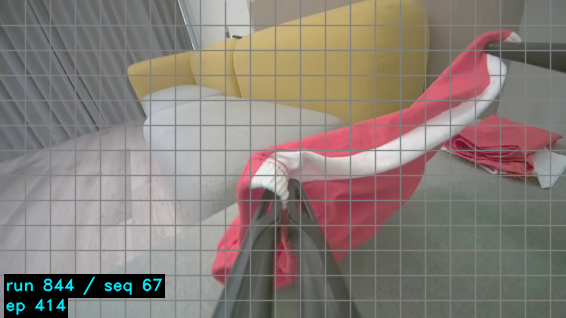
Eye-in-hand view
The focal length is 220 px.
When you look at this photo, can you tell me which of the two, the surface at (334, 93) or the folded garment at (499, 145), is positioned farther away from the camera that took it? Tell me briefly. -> I'd go with the surface at (334, 93).
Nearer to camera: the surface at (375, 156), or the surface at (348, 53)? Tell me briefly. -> Going with the surface at (375, 156).
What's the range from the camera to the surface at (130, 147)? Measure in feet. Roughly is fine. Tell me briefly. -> That's 6 ft.
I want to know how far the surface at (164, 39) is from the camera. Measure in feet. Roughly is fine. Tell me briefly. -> The surface at (164, 39) sits about 9 ft away.
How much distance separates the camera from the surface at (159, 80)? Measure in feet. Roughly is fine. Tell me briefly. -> Close to 8 ft.
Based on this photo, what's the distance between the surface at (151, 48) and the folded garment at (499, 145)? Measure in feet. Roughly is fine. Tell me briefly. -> It comes to 12 ft.
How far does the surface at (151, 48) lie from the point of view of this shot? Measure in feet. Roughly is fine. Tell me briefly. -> Maybe 9 ft.
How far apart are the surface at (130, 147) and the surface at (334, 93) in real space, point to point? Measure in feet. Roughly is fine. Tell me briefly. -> roughly 6 ft
